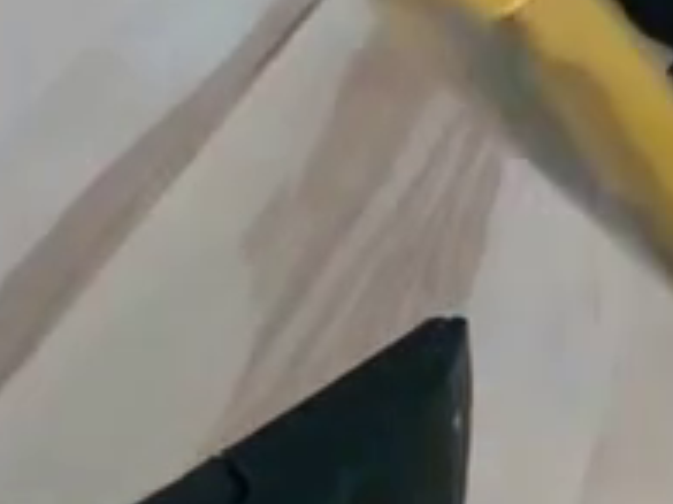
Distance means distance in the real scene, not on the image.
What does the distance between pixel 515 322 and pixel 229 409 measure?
0.086 meters

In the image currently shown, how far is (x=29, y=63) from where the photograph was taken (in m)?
0.338

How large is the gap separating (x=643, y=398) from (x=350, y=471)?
10.16 inches

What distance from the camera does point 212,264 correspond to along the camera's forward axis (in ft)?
1.017

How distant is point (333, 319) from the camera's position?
0.309 meters

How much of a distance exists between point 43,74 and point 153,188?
48mm

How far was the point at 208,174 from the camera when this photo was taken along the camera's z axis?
0.329 m

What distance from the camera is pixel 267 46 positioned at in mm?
369

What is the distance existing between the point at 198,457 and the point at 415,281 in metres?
0.081

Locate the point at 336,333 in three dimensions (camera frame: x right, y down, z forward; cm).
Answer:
(0.2, 2.1, 30.6)

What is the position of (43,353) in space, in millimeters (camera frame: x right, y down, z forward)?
(-65, 23, 283)

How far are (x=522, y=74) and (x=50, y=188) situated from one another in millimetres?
213

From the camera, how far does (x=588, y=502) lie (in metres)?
0.291

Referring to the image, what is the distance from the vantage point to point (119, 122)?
1.092ft

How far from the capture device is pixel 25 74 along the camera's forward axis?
0.335 meters

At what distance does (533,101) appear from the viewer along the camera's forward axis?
12.3 centimetres

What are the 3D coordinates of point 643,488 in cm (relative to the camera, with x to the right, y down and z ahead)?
(8.3, 6.4, 29.7)

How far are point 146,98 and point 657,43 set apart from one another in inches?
8.01
